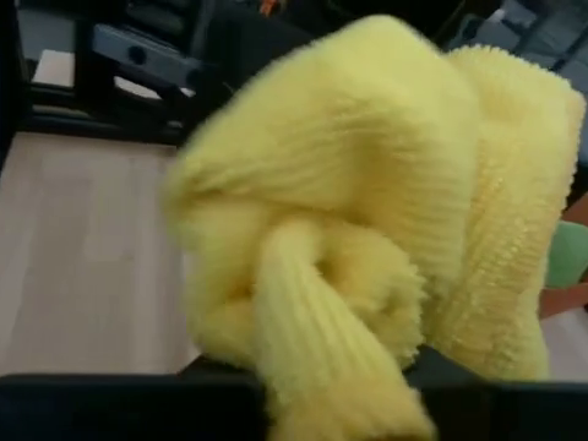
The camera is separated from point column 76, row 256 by 36.1 centimetres.
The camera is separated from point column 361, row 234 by 7.7 centimetres.
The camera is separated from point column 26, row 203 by 37.8 centimetres.
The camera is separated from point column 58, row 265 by 34.9 centimetres.
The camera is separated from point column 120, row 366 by 31.3 centimetres.
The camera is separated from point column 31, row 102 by 43.6 centimetres.
